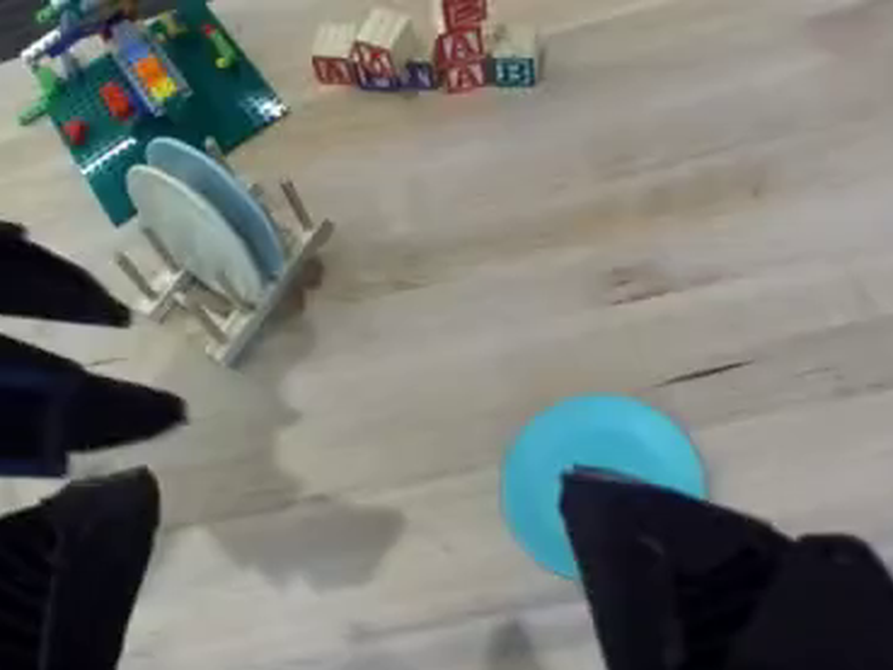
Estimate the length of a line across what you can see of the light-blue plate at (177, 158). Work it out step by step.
Physical span: about 10.7 cm
Opposite edges: (160, 139), (284, 260)
Span in the image = sqrt((284 - 160)^2 + (260 - 139)^2) = 173 px
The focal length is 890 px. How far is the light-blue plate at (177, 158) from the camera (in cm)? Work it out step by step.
Distance from the camera = focal length * physical span / span in the image = 890 * 10.7 / 173 = 55.0 cm
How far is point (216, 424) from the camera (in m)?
0.602
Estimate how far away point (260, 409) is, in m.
0.598
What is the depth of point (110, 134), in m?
0.709
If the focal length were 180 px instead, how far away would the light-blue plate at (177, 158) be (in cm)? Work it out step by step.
Distance from the camera = focal length * physical span / span in the image = 180 * 10.7 / 173 = 11.1 cm
